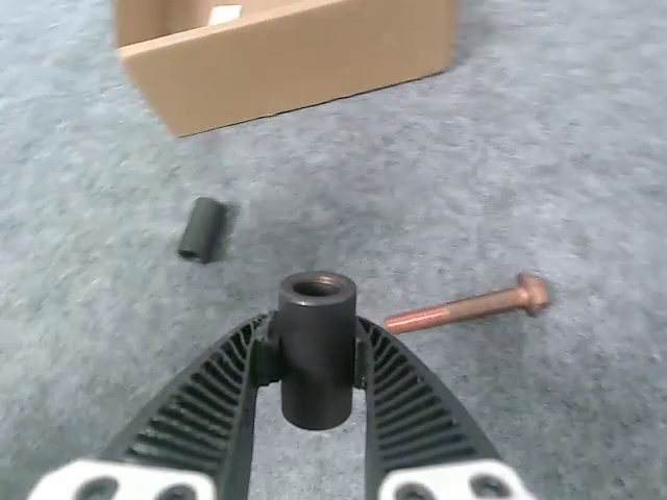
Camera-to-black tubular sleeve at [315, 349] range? 10.0 centimeters
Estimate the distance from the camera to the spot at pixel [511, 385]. 21.1 centimeters
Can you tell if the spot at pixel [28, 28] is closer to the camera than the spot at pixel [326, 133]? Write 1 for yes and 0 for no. 0
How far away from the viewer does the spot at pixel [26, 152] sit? 32.2 centimeters
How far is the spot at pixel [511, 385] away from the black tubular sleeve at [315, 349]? 14.4 centimeters
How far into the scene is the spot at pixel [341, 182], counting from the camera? 27.4 centimeters
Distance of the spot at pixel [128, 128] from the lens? 31.9 centimeters
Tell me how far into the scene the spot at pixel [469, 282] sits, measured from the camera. 23.6 centimeters
